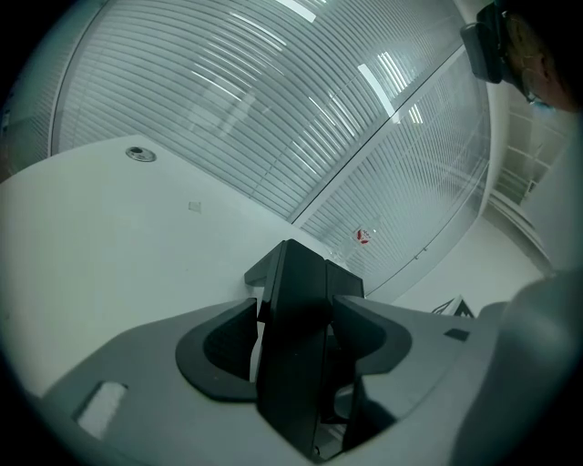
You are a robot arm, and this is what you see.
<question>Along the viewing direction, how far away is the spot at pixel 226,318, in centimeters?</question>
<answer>6.2 centimeters</answer>
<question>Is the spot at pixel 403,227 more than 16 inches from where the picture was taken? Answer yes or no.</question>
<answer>yes</answer>
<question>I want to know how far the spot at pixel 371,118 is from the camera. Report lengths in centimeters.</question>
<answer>31.9 centimeters</answer>
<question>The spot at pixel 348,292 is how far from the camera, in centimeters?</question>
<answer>12.6 centimeters</answer>
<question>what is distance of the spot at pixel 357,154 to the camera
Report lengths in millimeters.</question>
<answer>357 millimeters</answer>
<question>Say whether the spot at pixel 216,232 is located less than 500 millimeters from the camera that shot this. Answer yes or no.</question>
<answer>yes</answer>
